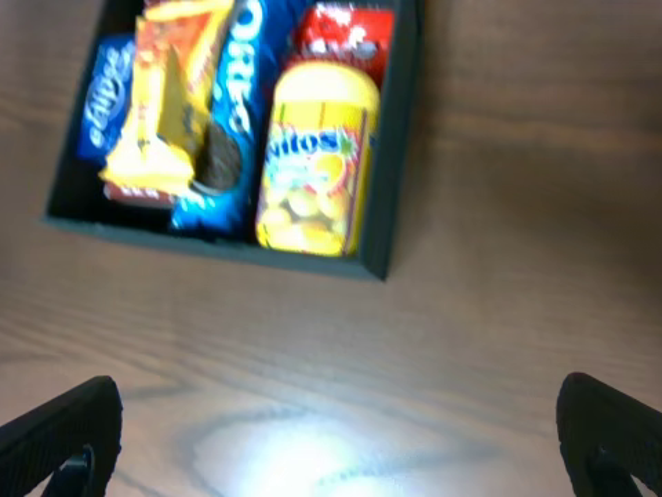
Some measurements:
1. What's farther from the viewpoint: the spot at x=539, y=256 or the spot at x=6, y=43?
the spot at x=6, y=43
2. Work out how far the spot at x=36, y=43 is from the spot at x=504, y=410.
48.2 cm
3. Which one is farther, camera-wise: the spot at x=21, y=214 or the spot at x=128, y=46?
the spot at x=21, y=214
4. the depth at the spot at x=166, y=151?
23.7 cm
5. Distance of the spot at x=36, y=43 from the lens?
40.1 cm
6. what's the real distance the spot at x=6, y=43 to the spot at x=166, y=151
30.9 cm
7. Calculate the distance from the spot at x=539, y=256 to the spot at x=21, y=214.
39.7 cm
